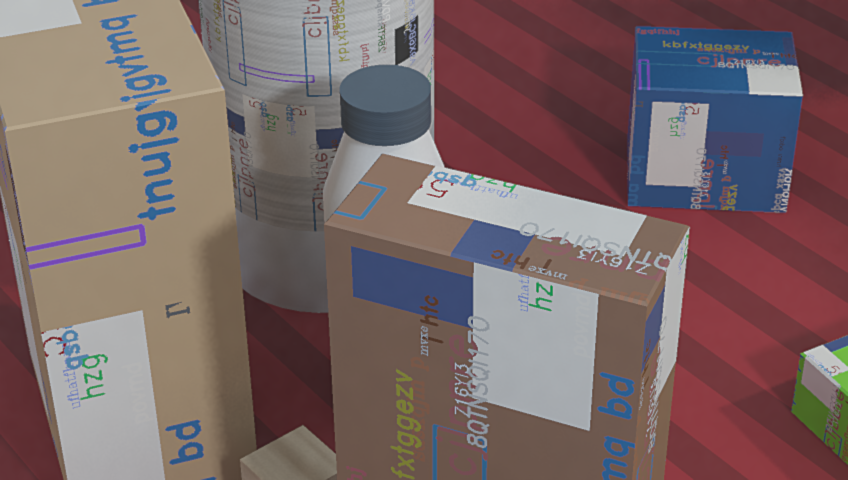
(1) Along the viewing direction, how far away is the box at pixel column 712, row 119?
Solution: 0.717 m
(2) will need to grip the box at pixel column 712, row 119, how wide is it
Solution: 0.069 m
